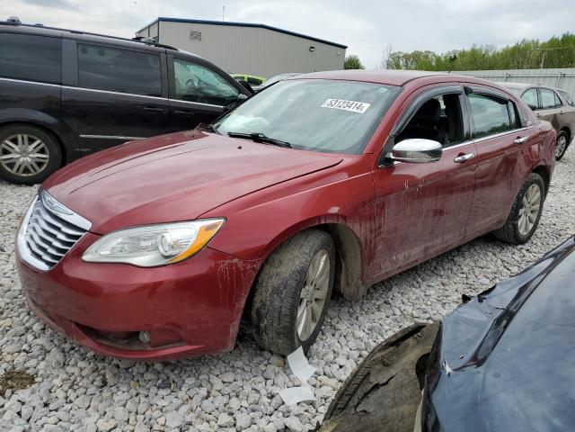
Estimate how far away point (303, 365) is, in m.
2.539
